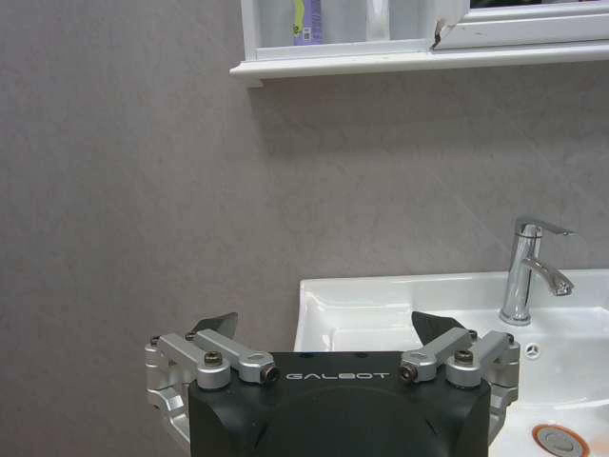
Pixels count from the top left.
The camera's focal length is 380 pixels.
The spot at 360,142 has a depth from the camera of 67.7 cm.
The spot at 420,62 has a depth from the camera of 53.1 cm.
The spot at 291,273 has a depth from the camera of 74.7 cm.
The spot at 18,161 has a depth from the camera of 70.9 cm.
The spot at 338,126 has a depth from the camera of 67.1 cm.
